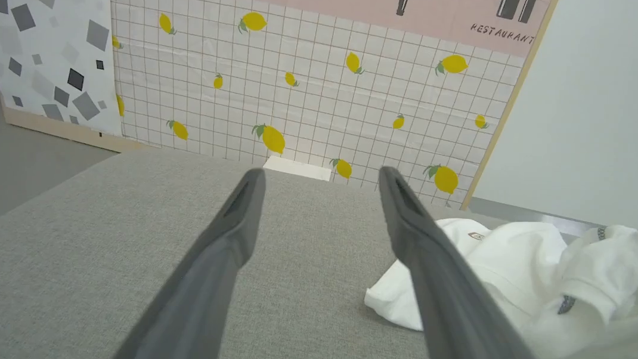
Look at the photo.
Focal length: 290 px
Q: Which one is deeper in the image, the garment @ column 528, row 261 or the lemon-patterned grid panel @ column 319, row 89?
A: the lemon-patterned grid panel
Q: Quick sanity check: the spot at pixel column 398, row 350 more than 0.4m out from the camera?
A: no
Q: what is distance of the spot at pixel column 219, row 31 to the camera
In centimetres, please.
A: approximately 86cm
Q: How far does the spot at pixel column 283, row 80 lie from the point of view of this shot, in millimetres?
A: approximately 910mm
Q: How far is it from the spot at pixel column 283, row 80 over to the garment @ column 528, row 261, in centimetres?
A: approximately 80cm
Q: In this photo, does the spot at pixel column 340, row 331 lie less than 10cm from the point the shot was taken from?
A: no
